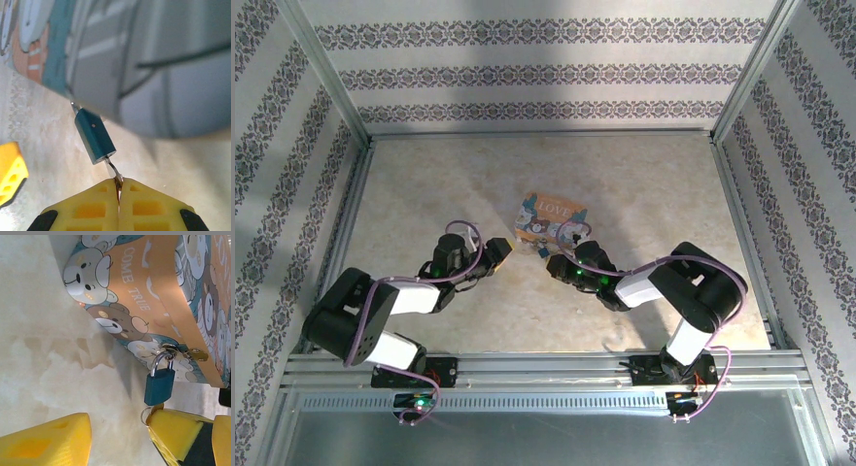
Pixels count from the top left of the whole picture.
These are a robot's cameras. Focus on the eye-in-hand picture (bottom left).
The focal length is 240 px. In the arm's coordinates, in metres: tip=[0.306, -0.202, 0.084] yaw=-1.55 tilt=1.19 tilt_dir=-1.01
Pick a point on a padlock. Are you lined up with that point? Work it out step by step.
Padlock: pixel (159, 387)
Spot straight below the gripper: (29, 406)
Offset right in the image ≈ 0.083 m
Offset up in the image ≈ 0.001 m
Image right, in the arm's axes = (cos(yaw), sin(yaw)) = (cos(-1.55), sin(-1.55)) = (0.021, -1.000)
Image up, in the arm's axes = (-sin(yaw), cos(yaw)) = (1.000, 0.021)
Move = offset right × image right + offset up × image up = 0.083 × (0.021, -1.000) + 0.001 × (1.000, 0.021) = (0.003, -0.083) m
Goal = tip + move = (0.306, -0.202) + (0.003, -0.083) = (0.309, -0.285) m
Distance to move = √(0.003² + (-0.083)²) = 0.083 m
Lined up (within 0.02 m)? 0.083 ≥ 0.02, so no
